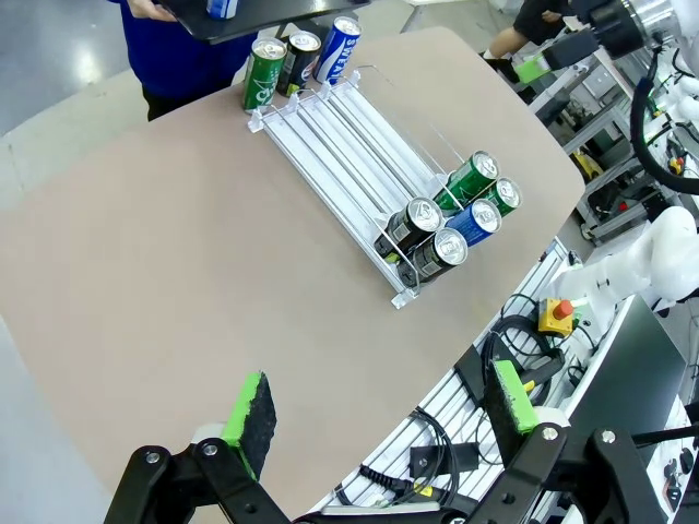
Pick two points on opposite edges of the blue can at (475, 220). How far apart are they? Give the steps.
Actual size: about 5.0 cm
Edge pixels: (466, 208), (488, 237)
Apparent size = sqrt((488 - 466)^2 + (237 - 208)^2) = 36 px
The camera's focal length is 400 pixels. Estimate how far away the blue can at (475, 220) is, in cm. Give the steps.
Depth = focal length * actual size / apparent size = 400 * 5.0 / 36 = 55.6 cm
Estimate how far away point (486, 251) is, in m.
0.692
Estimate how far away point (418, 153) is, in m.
0.712
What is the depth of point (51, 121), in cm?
128.9
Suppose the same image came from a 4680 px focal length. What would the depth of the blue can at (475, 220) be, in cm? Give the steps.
Depth = focal length * actual size / apparent size = 4680 * 5.0 / 36 = 650.0 cm
